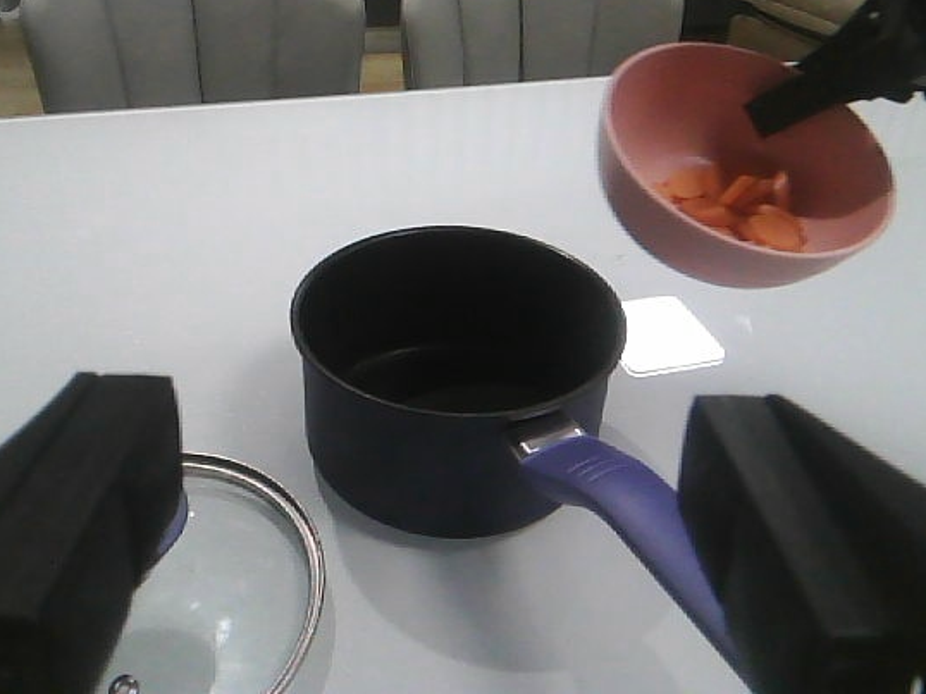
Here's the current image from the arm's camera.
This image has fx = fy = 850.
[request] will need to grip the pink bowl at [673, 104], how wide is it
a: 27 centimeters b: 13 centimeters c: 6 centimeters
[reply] b
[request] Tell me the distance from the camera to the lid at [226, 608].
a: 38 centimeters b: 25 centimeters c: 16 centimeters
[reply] a
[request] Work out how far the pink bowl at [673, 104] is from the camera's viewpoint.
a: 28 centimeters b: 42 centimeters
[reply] b
